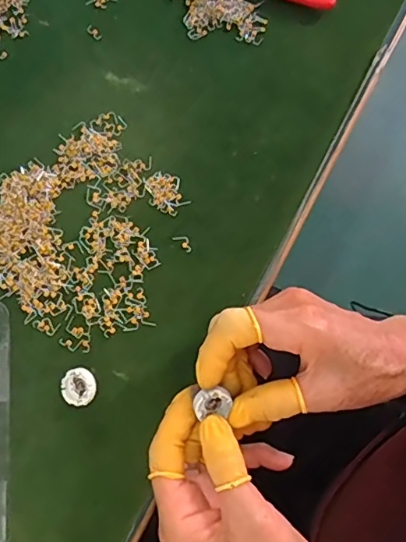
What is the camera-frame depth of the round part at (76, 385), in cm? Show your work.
Edge pixels: (78, 367), (78, 408)
Physical size parallel to the image plane: about 2.6 cm
Apparent size = 408 - 367 = 41 px
Focal length: about 510 px
Distance = focal length * physical size / apparent size = 510 * 2.6 / 41 = 32.3 cm
